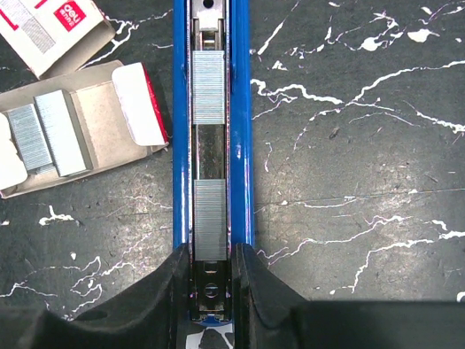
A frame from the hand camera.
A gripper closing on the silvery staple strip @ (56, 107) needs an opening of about 1.4 cm.
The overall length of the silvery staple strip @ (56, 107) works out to 3.5 cm.
